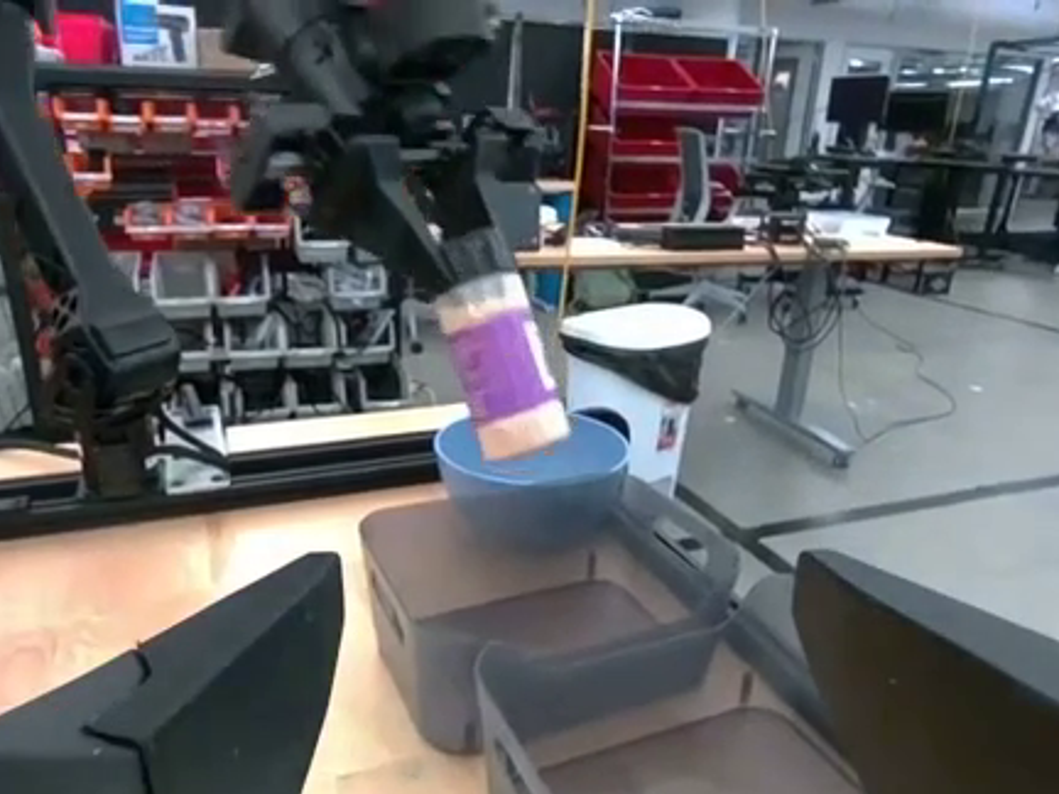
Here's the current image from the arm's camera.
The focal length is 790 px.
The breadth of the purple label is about 4.2 centimetres.
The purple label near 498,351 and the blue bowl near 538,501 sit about 17.9 centimetres from each other.
